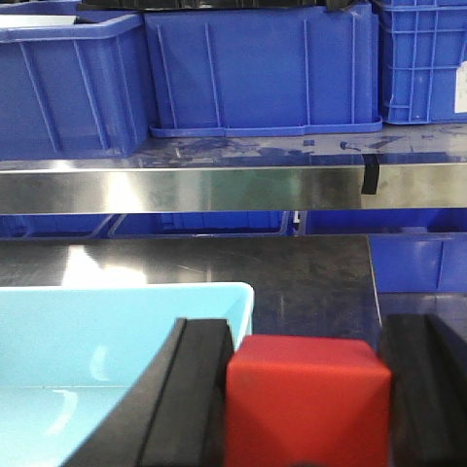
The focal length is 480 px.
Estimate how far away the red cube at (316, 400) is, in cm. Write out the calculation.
True span ≈ 3.2 cm
Edges: (226, 400), (388, 400)
Span in the image = 388 - 226 = 162 px
Depth = focal length * true span / span in the image = 480 * 3.2 / 162 = 9.5 cm
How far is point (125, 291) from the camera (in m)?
0.370
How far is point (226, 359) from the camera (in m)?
0.098
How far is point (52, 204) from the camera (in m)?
0.597
